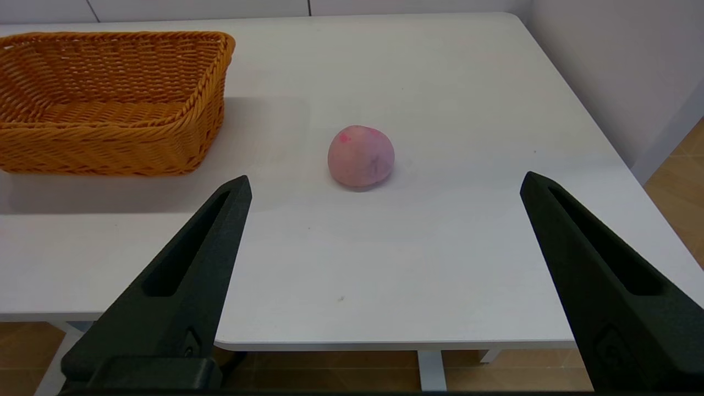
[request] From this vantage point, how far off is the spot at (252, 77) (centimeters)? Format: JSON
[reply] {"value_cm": 48.4}
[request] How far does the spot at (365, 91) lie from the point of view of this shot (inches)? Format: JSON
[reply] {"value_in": 17.8}
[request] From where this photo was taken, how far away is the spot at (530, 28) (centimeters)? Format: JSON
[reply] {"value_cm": 61.8}
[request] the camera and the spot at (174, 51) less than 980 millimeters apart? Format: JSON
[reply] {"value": true}
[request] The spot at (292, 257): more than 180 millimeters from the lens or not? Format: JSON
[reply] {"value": true}
